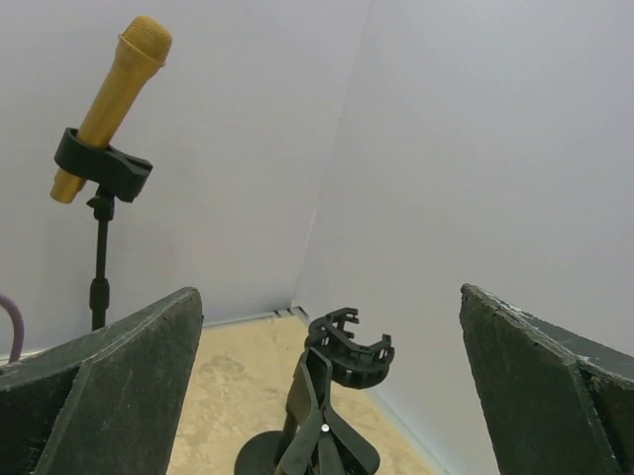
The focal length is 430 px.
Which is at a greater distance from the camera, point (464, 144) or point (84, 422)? point (464, 144)
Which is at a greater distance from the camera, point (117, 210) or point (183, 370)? point (117, 210)
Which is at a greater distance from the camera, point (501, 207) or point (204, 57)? point (204, 57)
